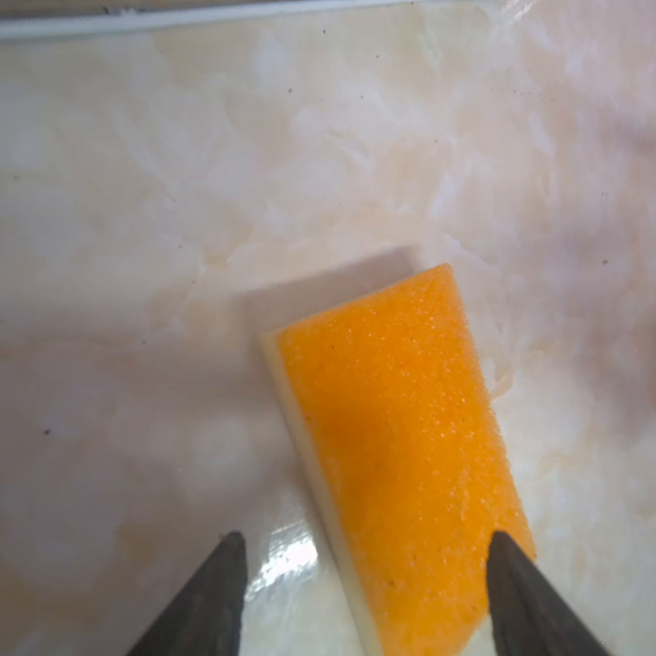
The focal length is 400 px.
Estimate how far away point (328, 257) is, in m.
0.14
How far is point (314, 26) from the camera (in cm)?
14.6
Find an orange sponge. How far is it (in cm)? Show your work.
Location: (394, 451)
Edges: (354, 300), (466, 645)
Apparent span = √((466 − 354)² + (645 − 300)²) = 363 px
True span ≈ 11.8 cm
Distance from the camera = focal length × true span ÷ apparent span = 400 × 11.8 ÷ 363 = 13.0 cm
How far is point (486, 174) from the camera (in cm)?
19.0
